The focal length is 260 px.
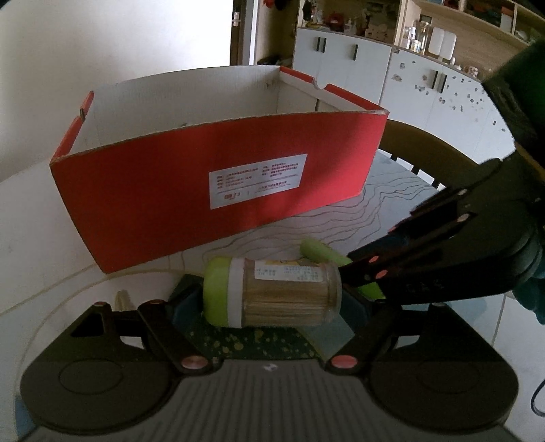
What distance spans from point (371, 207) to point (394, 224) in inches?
1.26

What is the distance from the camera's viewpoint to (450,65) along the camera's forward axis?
1.224 m

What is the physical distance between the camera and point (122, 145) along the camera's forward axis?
0.380 ft

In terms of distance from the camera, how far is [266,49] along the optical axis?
2.366 m

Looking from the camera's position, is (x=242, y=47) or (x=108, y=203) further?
(x=242, y=47)

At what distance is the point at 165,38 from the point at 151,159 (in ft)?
3.310

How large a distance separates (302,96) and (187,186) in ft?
0.738

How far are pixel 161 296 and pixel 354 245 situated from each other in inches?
6.59

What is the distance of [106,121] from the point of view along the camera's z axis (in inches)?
10.05

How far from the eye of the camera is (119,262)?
0.174 metres

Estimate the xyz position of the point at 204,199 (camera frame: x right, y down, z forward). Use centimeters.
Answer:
(-4.5, -1.8, 17.4)

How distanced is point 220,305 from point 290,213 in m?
0.135

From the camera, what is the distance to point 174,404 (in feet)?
0.141

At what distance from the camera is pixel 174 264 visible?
0.190 m

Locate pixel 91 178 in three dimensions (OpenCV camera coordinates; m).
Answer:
(-0.102, -0.027, 0.118)

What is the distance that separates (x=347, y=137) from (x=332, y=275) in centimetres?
12.6

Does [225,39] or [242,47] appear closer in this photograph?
[225,39]

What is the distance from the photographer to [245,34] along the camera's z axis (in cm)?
219.3

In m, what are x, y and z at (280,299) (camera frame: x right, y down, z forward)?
(0.005, 0.036, 0.120)

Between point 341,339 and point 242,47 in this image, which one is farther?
point 242,47

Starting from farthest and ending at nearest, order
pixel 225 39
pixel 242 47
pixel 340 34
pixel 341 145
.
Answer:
pixel 242 47, pixel 340 34, pixel 225 39, pixel 341 145

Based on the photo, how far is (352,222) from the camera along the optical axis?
24.3 cm

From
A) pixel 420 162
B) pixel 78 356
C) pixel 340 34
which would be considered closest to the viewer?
pixel 78 356
